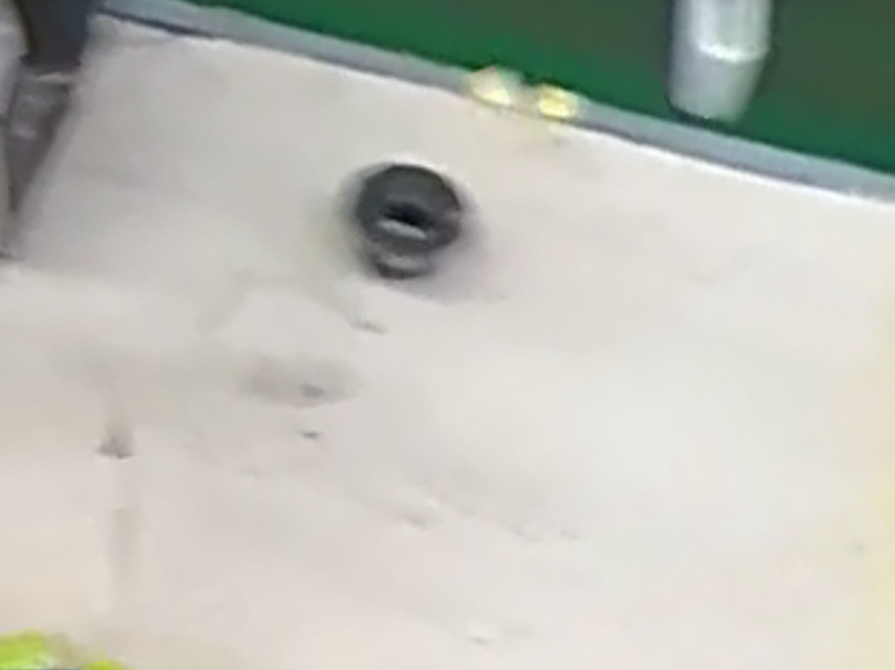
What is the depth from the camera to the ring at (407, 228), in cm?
73.1
